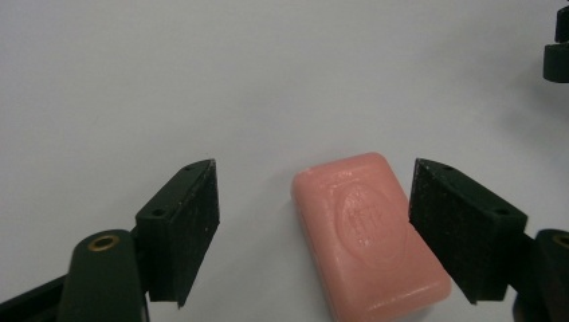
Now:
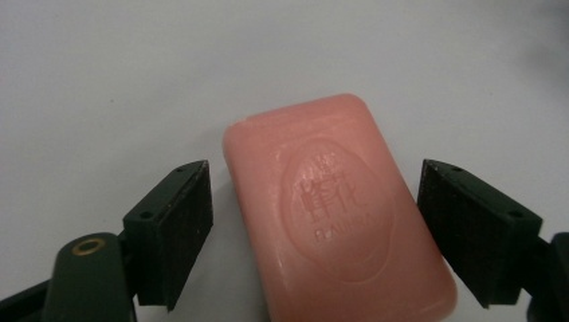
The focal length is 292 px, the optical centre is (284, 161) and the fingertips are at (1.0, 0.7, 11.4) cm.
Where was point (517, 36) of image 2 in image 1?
[493, 104]
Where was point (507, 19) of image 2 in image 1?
[486, 92]
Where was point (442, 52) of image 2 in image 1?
[438, 119]
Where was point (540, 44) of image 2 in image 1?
[512, 111]
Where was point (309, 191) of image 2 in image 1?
[352, 215]
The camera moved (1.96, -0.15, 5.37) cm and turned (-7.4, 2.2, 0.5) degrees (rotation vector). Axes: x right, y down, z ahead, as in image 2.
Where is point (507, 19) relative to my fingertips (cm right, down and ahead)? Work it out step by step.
Match in image 1: (486, 92)
Lens distortion: small
Corrected for the turn = (486, 92) rotated by (7.4, -2.2, -0.5) degrees = (477, 51)
Disparity in y = 51 − 19 = 32 px
Pixels from centre = 51 − 161 = -110 px
Depth = (focal length × move down − pixels from centre × move ahead) / disparity = (292 × (-0.15) − (-110) × 5.37) / 32 = (-43.8 − (-590.7)) / 32 = 546.9 / 32 = 17.1 cm
Right of the camera ≈ 13.2 cm
Down from the camera ≈ -8.4 cm
From the fingertips = (right, down, depth) − fingertips = (13.2, -8.4, 17.1) − (1.0, 0.7, 11.4) = (12.2, -9.1, 5.7) cm
Between the fingers? no
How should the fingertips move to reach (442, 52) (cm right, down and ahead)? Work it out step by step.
Match in image 1: (438, 119)
Lens distortion: small
Corrected for the turn = (438, 119) rotated by (7.4, -2.2, -0.5) degrees = (427, 79)
Disparity in y = 79 − 52 = 27 px
Pixels from centre = 79 − 161 = -82 px
Depth = (focal length × move down − pixels from centre × move ahead) / disparity = (292 × (-0.15) − (-82) × 5.37) / 27 = (-43.8 − (-440.34)) / 27 = 396.54 / 27 = 14.7 cm
Right of the camera = (x − centre x) × depth / focal length = (442 − 284) × 14.7 / 292 = 8.0 cm
Down from the camera = (y − centre y) × depth / focal length = (52 − 161) × 14.7 / 292 = -5.5 cm
From the fingertips = (right, down, depth) − fingertips = (8.0, -5.5, 14.7) − (1.0, 0.7, 11.4) = (7.0, -6.2, 3.3) cm
Between the fingers? no
